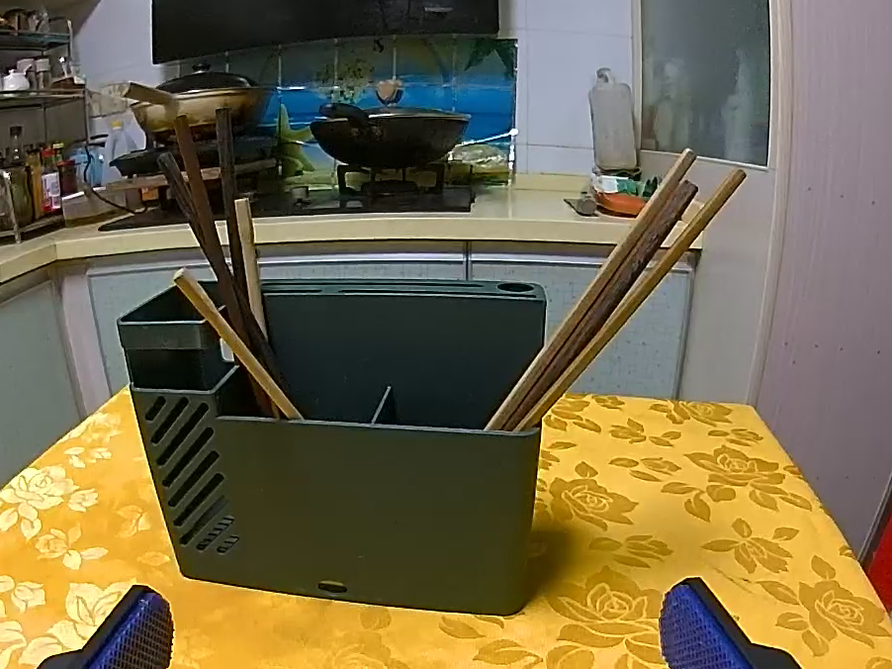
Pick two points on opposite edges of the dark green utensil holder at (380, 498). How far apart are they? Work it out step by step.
True size ≈ 17.3 cm
Edges: (319, 596), (333, 281)
Apparent size = √((333 − 319)² + (596 − 281)²) = 315 px
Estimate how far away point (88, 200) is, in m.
1.226
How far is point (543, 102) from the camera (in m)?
1.314
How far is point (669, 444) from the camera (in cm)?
48.0
